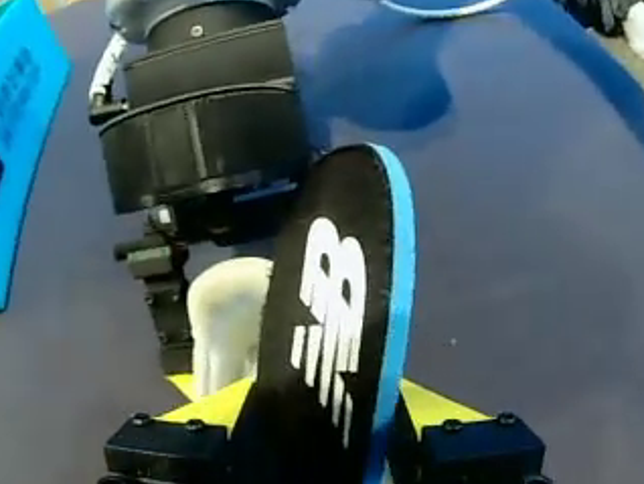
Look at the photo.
- What's the range from the camera to pixel (x=278, y=75) (centimetres)?
= 15.0
- Quick one: depth of pixel (x=329, y=49) (centimetres)?
= 40.8
- How far from the camera would you say pixel (x=163, y=144) is (centimetres)?
= 10.9
- Give me the range from the camera to pixel (x=606, y=124). In centimetres, please.
= 31.4
- Which would the camera see as farther away: pixel (x=416, y=146) or pixel (x=612, y=231)?
= pixel (x=416, y=146)
- I'd like the distance from the camera to pixel (x=181, y=252). In centimetres, please.
= 20.2
